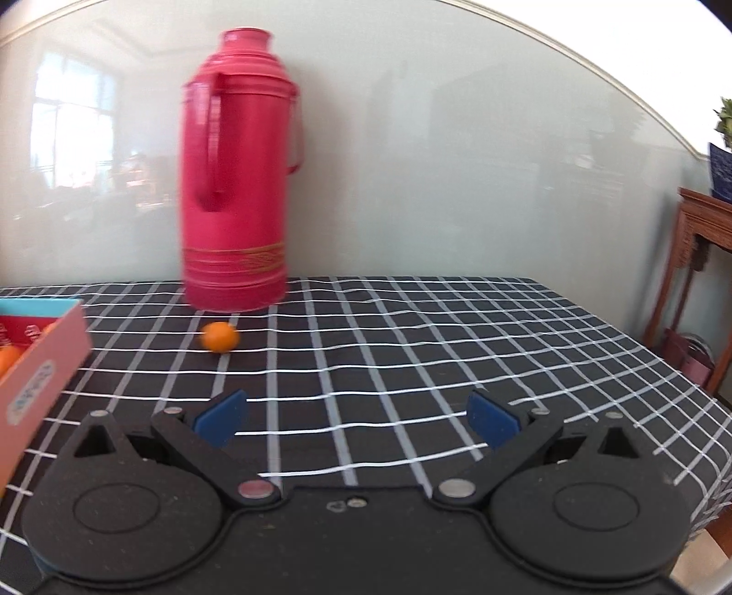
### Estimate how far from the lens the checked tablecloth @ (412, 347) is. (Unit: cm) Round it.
Depth: 35 cm.

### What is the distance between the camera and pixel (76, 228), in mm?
About 416 mm from the camera.

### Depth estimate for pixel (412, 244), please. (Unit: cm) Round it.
Pixel (412, 244) sits about 57 cm away.

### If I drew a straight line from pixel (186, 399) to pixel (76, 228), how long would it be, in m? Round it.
My estimate is 0.44 m.

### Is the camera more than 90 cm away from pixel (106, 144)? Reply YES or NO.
NO.

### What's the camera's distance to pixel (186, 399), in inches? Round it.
It's roughly 9 in from the lens.

